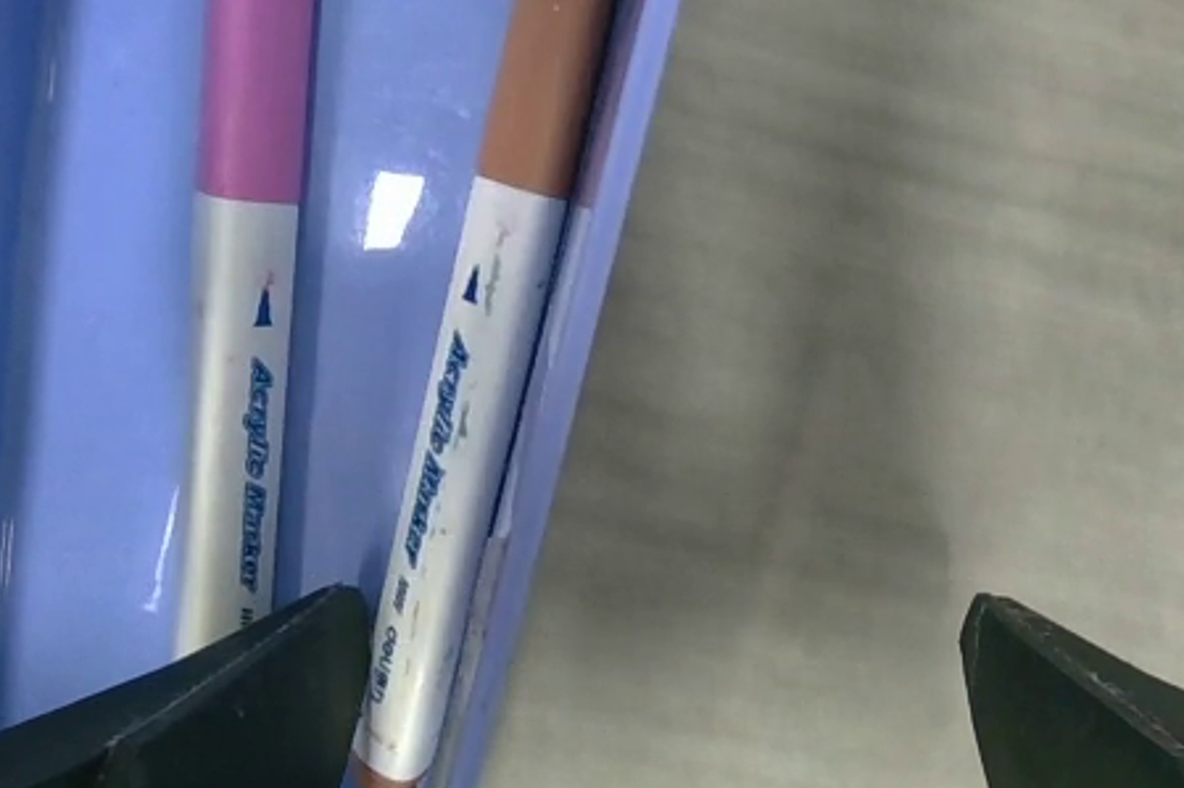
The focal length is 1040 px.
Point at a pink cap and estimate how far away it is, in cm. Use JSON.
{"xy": [262, 6], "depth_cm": 12.7}
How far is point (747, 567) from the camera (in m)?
0.161
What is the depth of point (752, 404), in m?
0.153
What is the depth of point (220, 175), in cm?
13.3
